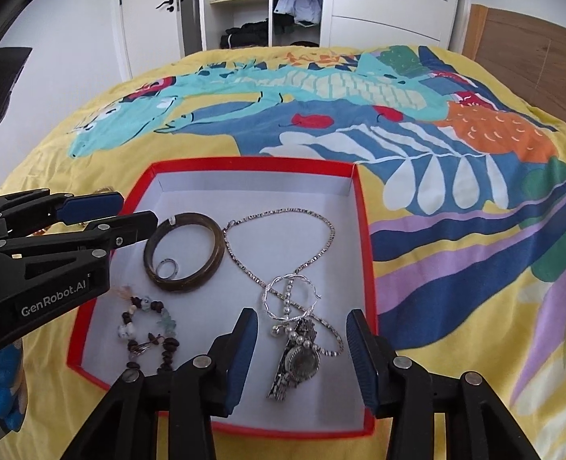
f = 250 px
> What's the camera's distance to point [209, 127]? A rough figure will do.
~0.34 m
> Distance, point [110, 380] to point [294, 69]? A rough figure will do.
~0.71 m
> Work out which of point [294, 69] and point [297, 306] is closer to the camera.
Point [297, 306]
